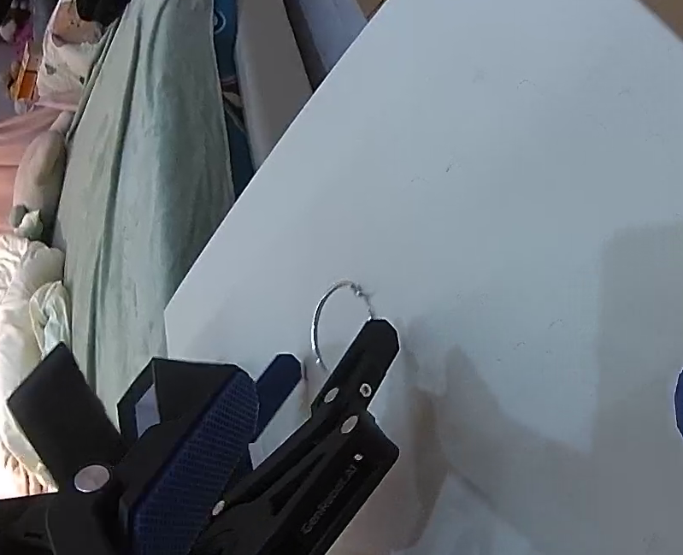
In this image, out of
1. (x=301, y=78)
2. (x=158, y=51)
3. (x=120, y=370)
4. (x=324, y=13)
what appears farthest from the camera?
(x=324, y=13)

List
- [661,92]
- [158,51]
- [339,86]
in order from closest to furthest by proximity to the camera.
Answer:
[661,92] → [339,86] → [158,51]

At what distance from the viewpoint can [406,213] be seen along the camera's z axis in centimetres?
24.0

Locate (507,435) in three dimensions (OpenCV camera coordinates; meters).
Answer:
(0.059, 0.060, 0.182)

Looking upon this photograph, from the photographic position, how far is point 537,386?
174 millimetres

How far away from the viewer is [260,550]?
14.0 cm

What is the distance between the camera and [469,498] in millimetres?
193

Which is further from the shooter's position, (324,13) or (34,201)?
(34,201)

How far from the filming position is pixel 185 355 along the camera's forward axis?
43.9 cm

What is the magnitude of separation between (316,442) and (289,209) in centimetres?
18.4

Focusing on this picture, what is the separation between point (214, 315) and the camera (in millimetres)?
400

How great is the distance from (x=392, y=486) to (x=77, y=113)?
1.72 metres

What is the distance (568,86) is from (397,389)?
14.7 cm

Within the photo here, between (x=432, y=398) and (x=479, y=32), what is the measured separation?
0.16m

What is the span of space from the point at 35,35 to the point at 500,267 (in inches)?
84.19

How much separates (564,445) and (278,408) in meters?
0.15

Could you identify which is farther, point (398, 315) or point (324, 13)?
point (324, 13)

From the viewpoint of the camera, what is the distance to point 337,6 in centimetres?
120.9

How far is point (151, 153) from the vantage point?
67.0 centimetres

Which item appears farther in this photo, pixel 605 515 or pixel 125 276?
pixel 125 276

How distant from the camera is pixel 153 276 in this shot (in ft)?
1.85

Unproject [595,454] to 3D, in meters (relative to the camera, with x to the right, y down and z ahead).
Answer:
(0.080, 0.061, 0.152)

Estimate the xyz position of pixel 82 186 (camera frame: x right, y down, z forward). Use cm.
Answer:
(-65.3, -19.9, 117.9)
